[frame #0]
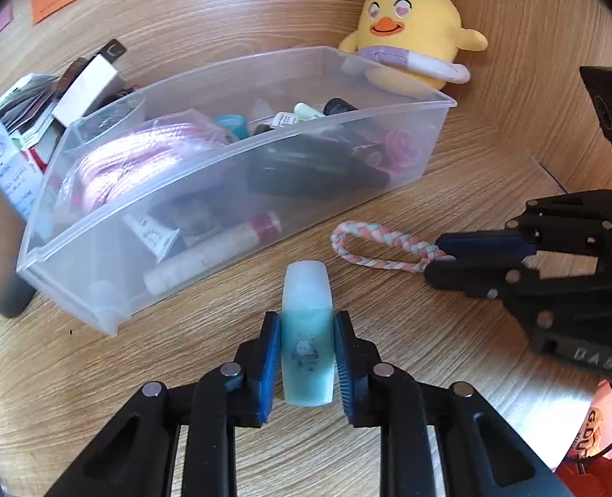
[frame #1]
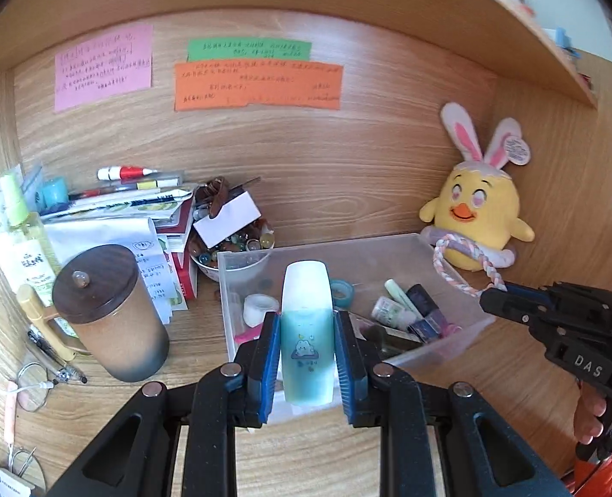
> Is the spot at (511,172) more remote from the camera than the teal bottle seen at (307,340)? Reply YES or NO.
YES.
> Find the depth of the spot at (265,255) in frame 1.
28.0 centimeters.
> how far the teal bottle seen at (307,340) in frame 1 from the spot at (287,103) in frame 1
28.9 centimeters.
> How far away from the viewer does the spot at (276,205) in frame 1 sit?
37.3 centimeters.
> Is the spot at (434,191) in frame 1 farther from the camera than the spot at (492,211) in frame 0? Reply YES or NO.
YES.
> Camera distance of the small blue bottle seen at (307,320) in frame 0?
11.3 centimeters.
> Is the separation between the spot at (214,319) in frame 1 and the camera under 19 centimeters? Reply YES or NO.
NO.
